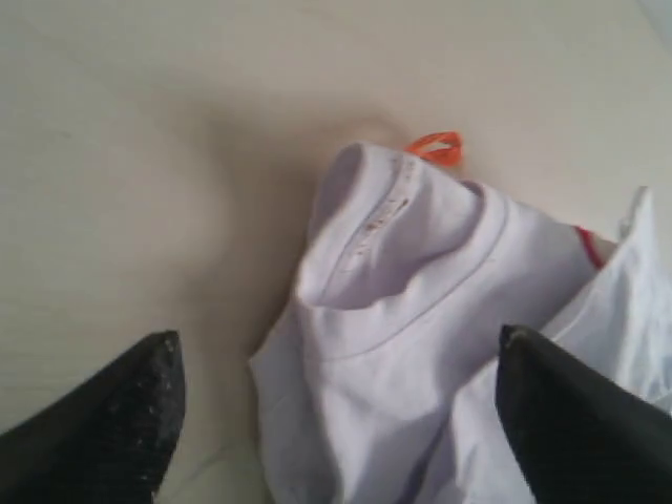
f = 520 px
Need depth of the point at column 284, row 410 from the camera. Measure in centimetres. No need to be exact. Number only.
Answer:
18
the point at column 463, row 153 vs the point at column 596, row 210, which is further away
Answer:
point at column 596, row 210
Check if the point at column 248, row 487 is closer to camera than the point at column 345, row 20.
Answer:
Yes.
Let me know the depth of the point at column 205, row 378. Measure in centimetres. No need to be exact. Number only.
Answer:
17
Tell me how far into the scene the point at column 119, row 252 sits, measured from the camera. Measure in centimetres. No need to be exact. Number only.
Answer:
15
